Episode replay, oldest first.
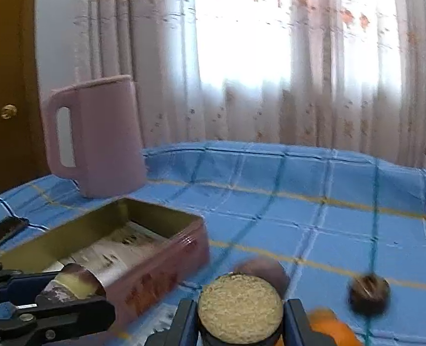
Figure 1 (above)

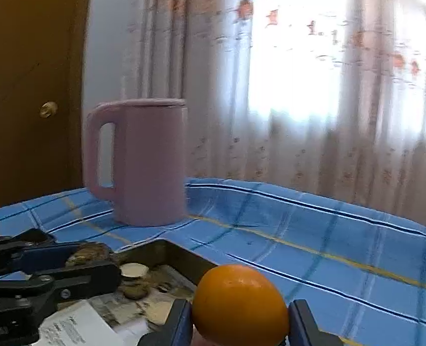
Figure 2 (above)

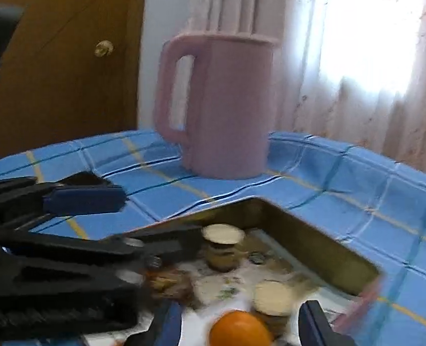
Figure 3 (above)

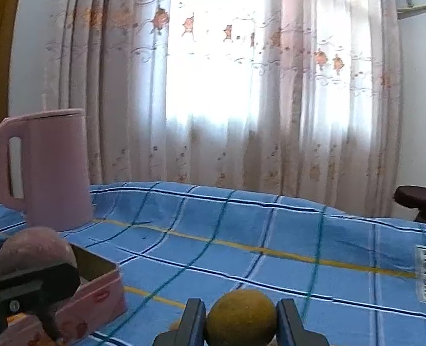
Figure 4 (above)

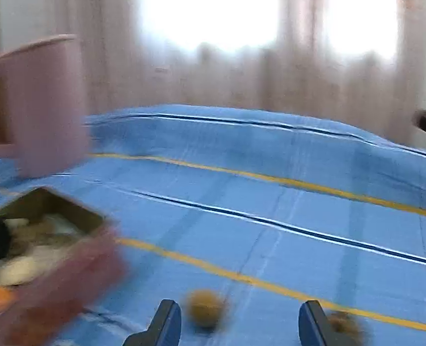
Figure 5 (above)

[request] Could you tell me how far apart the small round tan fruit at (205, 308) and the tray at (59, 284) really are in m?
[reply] 0.10 m.
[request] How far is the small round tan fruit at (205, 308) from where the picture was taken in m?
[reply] 0.18 m.
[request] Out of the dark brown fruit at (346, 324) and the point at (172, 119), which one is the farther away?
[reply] The point at (172, 119).
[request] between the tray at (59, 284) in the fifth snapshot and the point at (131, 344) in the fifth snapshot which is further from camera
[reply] The tray at (59, 284) in the fifth snapshot.
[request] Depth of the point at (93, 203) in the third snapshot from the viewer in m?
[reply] 0.19 m.
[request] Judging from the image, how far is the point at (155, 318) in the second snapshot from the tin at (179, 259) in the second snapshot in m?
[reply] 0.11 m.
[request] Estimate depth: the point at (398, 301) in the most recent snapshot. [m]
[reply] 0.18 m.
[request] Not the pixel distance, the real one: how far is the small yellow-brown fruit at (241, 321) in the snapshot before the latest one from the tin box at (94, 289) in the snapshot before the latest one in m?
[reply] 0.19 m.
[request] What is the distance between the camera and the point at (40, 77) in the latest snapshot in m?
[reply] 0.40 m.
